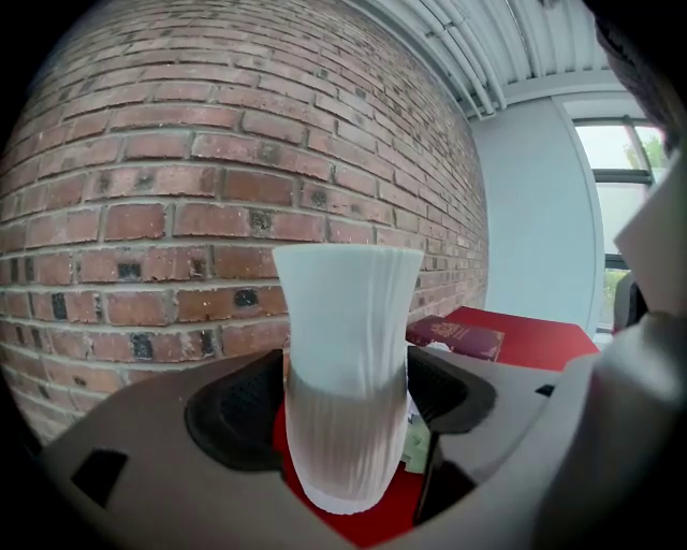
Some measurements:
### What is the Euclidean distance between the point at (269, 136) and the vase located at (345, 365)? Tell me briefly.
It comes to 327mm.

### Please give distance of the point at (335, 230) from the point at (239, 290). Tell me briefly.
Just about 190mm.

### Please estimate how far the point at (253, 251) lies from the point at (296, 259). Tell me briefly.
Best guess: 187mm.

